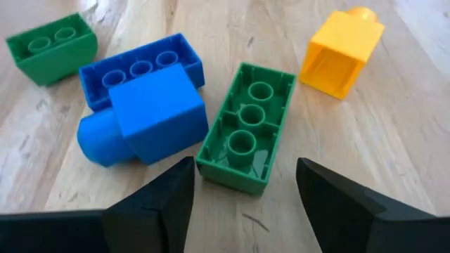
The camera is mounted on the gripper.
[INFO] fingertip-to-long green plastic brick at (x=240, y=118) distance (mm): 23
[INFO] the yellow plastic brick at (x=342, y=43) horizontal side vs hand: right
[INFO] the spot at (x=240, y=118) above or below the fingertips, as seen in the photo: above
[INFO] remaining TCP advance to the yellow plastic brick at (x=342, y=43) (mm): 33
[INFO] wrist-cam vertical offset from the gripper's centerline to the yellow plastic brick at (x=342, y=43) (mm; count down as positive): -56
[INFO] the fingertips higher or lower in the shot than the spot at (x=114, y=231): higher
